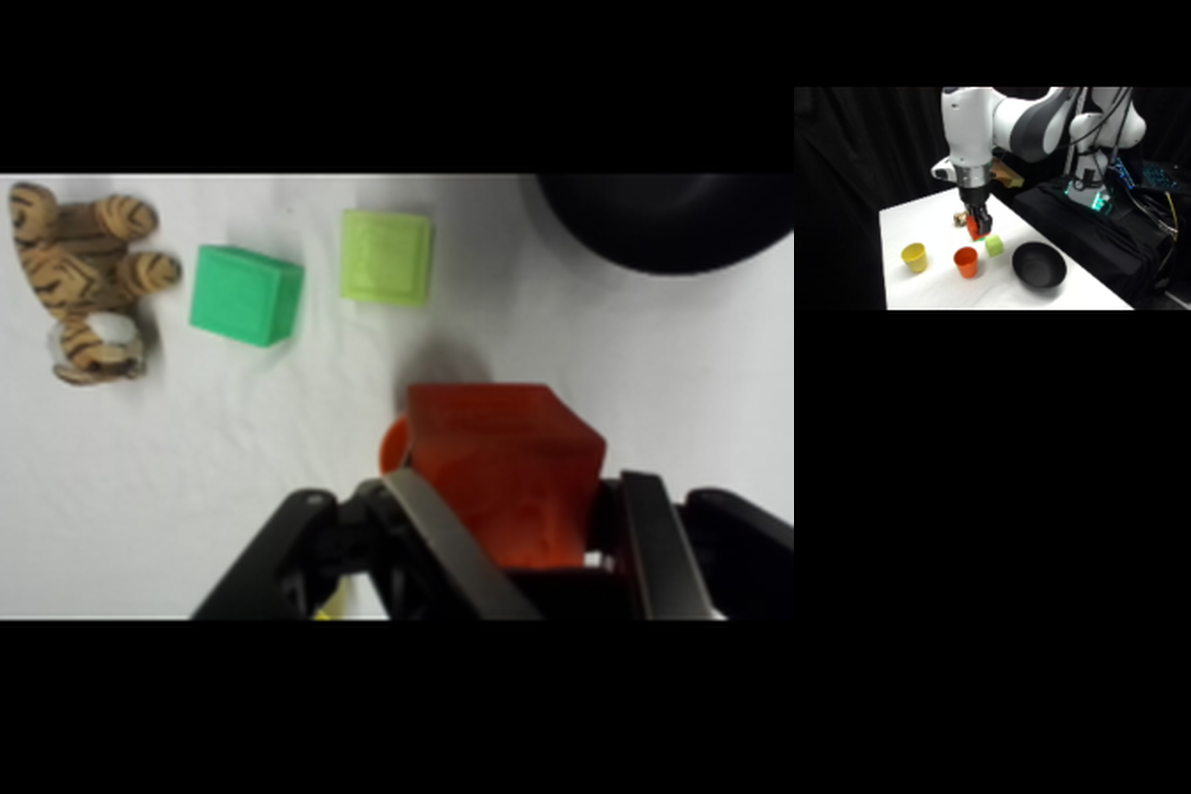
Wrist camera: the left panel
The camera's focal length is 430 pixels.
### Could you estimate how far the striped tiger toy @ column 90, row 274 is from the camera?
About 26.7cm.

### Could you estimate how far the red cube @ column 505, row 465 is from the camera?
About 11.9cm.

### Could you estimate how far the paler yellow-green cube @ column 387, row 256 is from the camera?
About 27.0cm.

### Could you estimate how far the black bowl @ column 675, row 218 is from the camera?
About 28.4cm.

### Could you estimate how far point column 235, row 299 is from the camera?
About 28.4cm.

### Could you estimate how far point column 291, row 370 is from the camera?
About 34.5cm.

